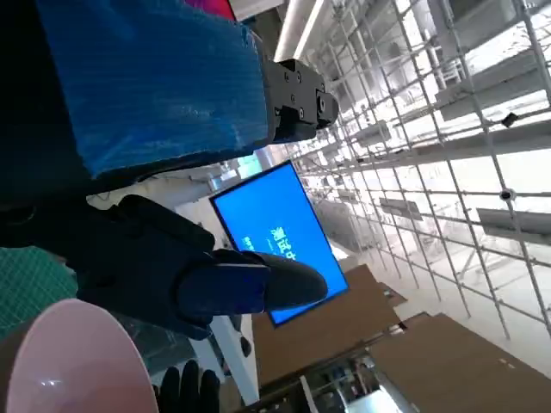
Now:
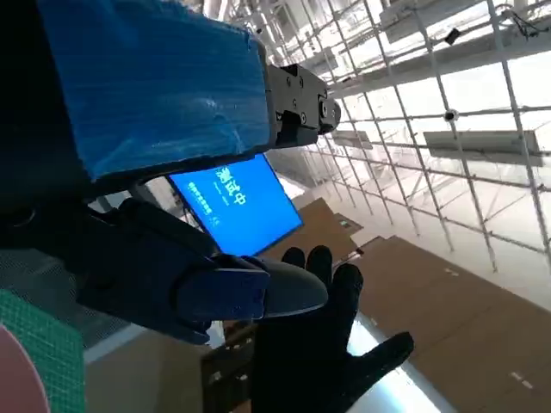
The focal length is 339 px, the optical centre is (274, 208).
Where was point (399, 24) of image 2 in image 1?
[454, 105]
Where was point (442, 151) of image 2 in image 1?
[498, 229]
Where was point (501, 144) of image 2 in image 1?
out of view
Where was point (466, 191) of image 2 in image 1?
[524, 274]
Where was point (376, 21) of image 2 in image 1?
[432, 101]
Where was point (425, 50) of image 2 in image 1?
[481, 130]
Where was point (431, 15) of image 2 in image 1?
[488, 99]
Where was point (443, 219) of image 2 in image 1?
[498, 302]
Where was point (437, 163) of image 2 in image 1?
[492, 241]
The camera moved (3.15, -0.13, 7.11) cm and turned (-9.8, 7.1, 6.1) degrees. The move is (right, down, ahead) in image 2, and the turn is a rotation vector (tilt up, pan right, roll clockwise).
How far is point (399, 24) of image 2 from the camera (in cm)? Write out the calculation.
Same point in image 1: (454, 105)
Lens distortion: small
Corrected for the turn = (454, 105) rotated by (9.8, -7.1, -6.1) degrees = (399, 28)
Parallax in y = 28 - 24 = 4 px, too small to triangulate
Depth by eye ~ 284.4 cm
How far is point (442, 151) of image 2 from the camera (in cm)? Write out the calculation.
Same point in image 1: (498, 229)
Lens distortion: small
Corrected for the turn = (498, 229) rotated by (9.8, -7.1, -6.1) degrees = (442, 151)
Parallax in x = 442 - 442 = 0 px, too small to triangulate
Depth by eye ~ 329.7 cm
